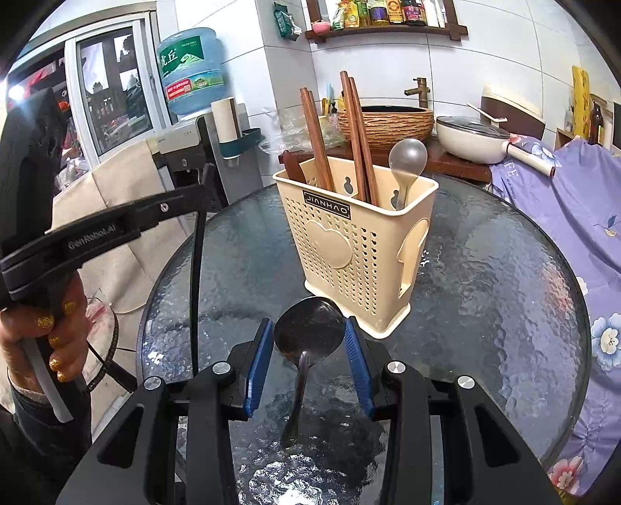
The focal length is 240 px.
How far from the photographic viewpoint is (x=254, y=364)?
0.082 m

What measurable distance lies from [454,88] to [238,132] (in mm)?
973

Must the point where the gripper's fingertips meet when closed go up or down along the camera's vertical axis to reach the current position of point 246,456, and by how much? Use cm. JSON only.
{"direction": "down", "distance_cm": 14.1}

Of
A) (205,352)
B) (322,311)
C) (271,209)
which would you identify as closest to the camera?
(322,311)

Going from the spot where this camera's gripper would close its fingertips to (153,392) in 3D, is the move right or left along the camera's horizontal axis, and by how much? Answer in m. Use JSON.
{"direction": "left", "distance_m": 0.051}

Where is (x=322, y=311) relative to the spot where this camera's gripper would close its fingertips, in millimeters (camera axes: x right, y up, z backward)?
(6, 8, -8)

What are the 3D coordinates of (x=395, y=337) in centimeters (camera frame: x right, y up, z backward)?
(9.2, -8.2, -23.9)

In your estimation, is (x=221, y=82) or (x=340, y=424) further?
(x=221, y=82)

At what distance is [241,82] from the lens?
2.501 feet

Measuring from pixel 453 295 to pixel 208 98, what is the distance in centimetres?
101.5

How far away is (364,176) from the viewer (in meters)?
0.206

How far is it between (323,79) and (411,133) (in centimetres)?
64.5

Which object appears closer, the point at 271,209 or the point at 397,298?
the point at 397,298

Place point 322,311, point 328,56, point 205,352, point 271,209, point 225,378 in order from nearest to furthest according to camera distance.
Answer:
point 225,378, point 322,311, point 205,352, point 271,209, point 328,56

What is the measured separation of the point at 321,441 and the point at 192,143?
3.058 ft

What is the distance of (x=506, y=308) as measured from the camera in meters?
0.227

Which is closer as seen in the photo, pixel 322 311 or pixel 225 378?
pixel 225 378

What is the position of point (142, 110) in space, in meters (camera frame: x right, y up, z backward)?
(-0.783, 0.704, -0.736)

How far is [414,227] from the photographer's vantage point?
161 mm

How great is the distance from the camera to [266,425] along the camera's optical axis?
18.5 cm

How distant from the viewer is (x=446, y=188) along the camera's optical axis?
490 millimetres

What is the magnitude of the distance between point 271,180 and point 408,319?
974 mm

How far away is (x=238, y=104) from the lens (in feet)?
2.710

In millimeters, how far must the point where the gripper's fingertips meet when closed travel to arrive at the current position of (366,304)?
108

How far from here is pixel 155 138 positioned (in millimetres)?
792

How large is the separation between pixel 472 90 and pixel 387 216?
1151 mm

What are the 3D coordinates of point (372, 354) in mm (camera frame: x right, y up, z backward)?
(24, -36, -86)
